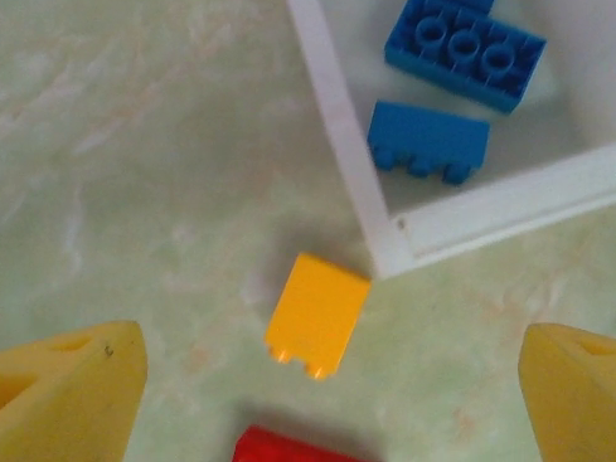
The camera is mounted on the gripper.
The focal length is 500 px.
If the robot picked up the yellow brick near <316, 314>, would it need to carry it left or right to reach the small blue lego near <475, 56>?
right

From the yellow brick near <316, 314>, is the small blue lego near <475, 56> down or up in the frame?
up

In the robot's view, is the small blue lego near <475, 56> wider than 2 centimeters? Answer yes or no.
yes

Does the yellow brick near <316, 314> span more than 5.5 centimeters in width? Answer yes or no.
no

